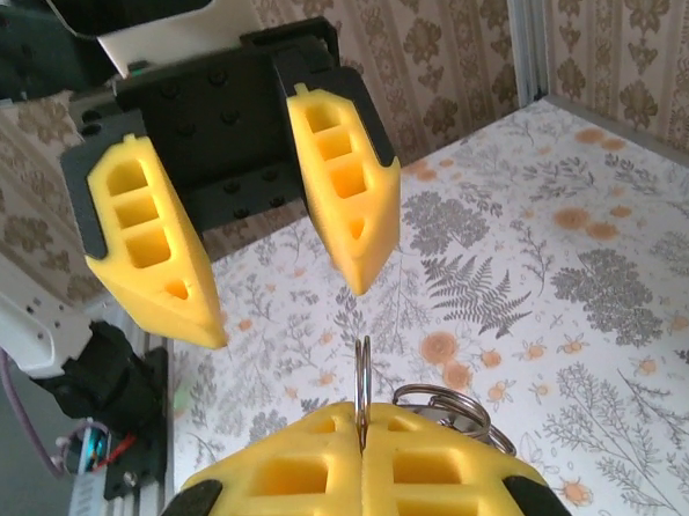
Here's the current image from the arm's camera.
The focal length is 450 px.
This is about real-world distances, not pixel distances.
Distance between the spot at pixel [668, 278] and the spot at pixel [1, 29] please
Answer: 55.5 cm
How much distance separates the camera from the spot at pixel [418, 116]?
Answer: 80.4 cm
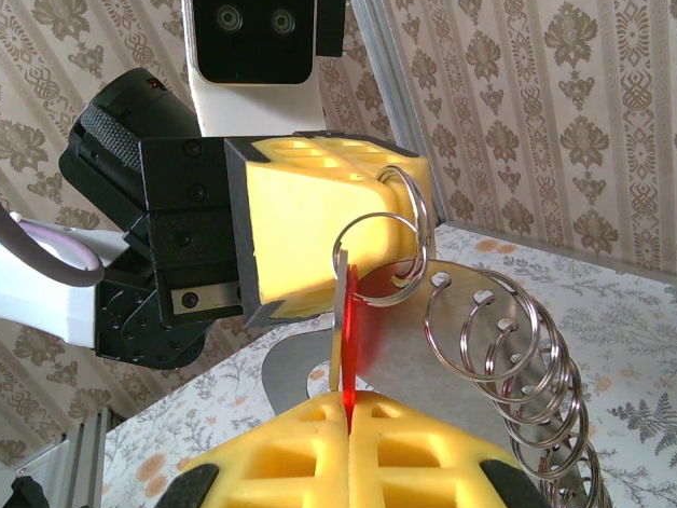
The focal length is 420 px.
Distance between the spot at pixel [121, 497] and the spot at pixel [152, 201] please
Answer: 54.9 cm
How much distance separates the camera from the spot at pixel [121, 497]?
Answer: 53.0 cm
